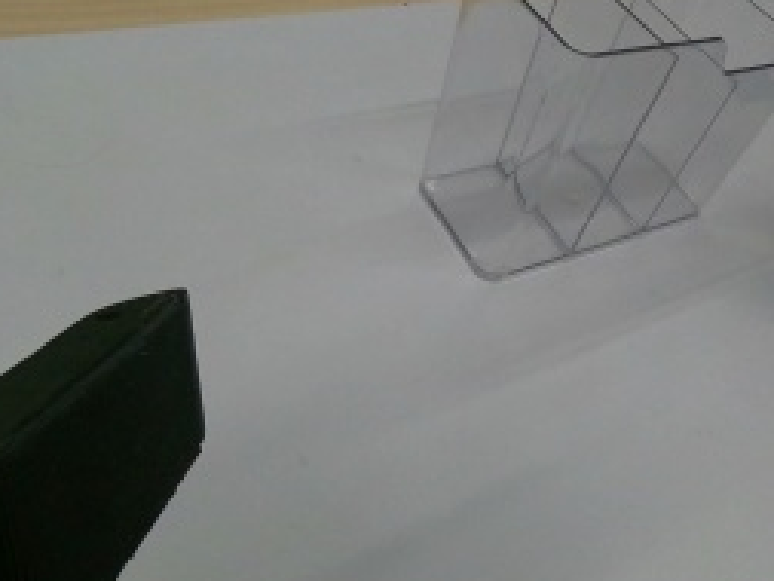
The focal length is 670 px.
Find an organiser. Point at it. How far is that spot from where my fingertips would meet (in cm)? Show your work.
Where the fingertips would meet: pixel (527, 320), depth ≈ 11.2 cm
Organiser: pixel (622, 71), depth ≈ 19.4 cm
Ahead = object depth - fingertip depth = 19.4 - 11.2 = 8.2 cm
Right of the fingertips ≈ 3.5 cm
Down from the fingertips ≈ -7.1 cm
Straight-line distance = √(ahead² + right² + down²) = √(8.2² + 3.5² + (-7.1)²) = 11.4 cm
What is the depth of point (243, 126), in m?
0.283
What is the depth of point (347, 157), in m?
0.286
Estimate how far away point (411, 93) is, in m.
0.323
